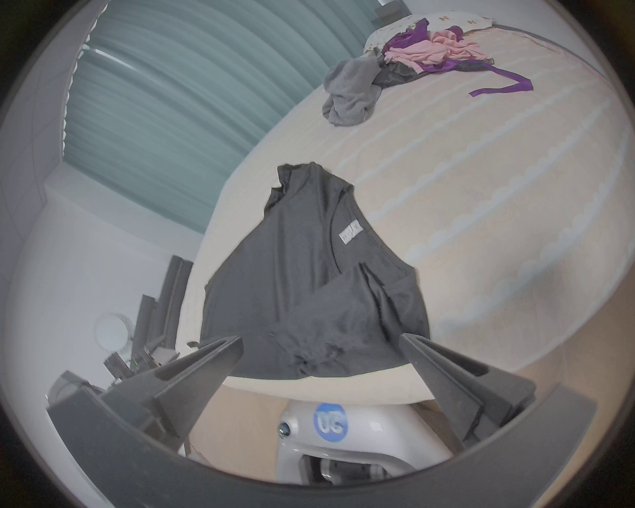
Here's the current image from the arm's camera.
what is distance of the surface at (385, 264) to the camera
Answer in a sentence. In this image, the depth of the surface at (385, 264) is roughly 18.6 cm.
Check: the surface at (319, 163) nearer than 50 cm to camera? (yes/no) yes
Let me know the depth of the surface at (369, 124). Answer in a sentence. The surface at (369, 124) lies at roughly 30.9 cm from the camera.
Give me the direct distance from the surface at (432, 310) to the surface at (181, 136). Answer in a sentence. Measured in 3D, the distance from the surface at (432, 310) to the surface at (181, 136) is 215.6 cm.
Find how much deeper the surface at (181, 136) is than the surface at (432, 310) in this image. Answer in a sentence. Compared with the surface at (432, 310), the surface at (181, 136) is farther from the lens by 105.5 cm.
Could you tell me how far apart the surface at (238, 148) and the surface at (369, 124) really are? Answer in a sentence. The segment joining the surface at (238, 148) and the surface at (369, 124) has a length of 163.3 cm.
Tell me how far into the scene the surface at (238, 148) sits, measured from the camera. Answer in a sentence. The camera is separated from the surface at (238, 148) by 144.6 cm.
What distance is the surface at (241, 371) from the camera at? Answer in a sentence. In camera coordinates, the surface at (241, 371) has a depth of 27.9 cm.
